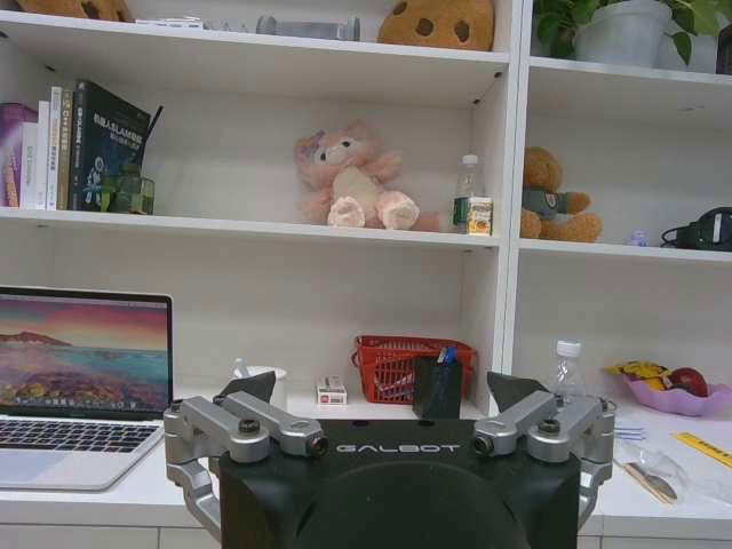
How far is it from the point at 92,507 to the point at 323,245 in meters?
0.684

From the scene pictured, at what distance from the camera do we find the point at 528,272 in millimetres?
1089

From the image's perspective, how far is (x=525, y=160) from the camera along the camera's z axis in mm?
991

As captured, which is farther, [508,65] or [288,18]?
[288,18]

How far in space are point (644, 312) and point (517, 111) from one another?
2.082 ft

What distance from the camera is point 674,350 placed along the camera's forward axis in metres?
1.113

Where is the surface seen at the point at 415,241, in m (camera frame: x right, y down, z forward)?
(0.104, -0.070, 0.864)

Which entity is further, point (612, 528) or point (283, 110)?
point (283, 110)

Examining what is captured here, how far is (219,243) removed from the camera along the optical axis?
104.1 centimetres

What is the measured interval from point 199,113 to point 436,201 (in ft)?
1.942

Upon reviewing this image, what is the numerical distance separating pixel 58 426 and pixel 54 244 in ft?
1.733

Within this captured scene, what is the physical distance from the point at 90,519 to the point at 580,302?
3.467 feet

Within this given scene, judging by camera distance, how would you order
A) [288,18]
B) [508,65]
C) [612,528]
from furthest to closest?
[288,18]
[508,65]
[612,528]

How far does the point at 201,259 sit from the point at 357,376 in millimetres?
457

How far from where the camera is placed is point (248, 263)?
3.430 feet

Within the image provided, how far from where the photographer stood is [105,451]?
597 mm

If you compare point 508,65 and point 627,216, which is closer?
point 508,65

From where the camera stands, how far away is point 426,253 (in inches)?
42.04

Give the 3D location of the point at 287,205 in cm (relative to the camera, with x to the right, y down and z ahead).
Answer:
(-17.3, -17.1, 104.9)

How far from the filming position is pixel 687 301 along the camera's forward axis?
1.111 m

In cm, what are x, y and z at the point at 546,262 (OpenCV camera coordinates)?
(45.1, -3.8, 109.0)

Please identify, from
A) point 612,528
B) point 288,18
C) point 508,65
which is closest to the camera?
point 612,528

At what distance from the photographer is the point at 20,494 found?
49.9 centimetres
